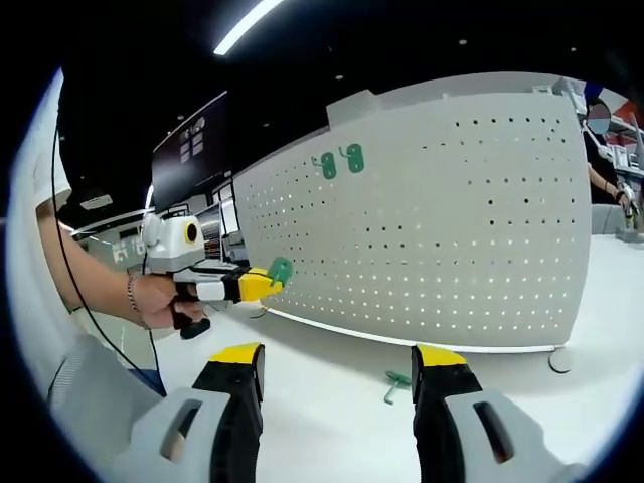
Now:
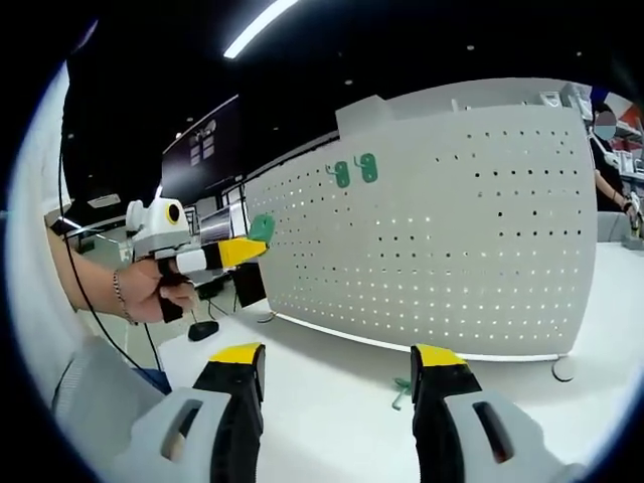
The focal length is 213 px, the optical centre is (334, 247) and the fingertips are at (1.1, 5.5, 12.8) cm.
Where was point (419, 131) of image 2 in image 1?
[405, 119]
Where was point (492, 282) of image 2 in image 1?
[484, 272]
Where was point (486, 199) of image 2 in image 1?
[476, 187]
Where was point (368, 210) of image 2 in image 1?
[356, 201]
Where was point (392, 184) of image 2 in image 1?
[380, 174]
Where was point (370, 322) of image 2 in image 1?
[361, 315]
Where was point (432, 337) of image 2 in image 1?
[423, 329]
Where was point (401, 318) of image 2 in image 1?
[392, 310]
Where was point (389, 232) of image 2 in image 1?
[377, 223]
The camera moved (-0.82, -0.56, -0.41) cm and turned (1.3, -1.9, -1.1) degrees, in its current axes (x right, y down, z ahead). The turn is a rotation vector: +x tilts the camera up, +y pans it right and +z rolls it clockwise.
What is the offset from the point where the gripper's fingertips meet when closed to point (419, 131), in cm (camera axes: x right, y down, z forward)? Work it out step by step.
In image 1: (405, 119)
Lens distortion: too large to triangulate
Depth by eye ≈ 24.6 cm
Right of the camera ≈ 11.7 cm
Down from the camera ≈ -16.0 cm
From the fingertips = (right, down, depth) − fingertips = (11.7, -16.0, 24.6) − (1.1, 5.5, 12.8) = (10.6, -21.5, 11.8) cm
Between the fingers? no
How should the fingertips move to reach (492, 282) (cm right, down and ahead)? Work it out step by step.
In image 1: (484, 272)
Lens distortion: too large to triangulate
Depth by eye ≈ 23.0 cm
Right of the camera ≈ 21.6 cm
Down from the camera ≈ 4.8 cm
From the fingertips = (right, down, depth) − fingertips = (21.6, 4.8, 23.0) − (1.1, 5.5, 12.8) = (20.5, -0.7, 10.2) cm
Between the fingers? no
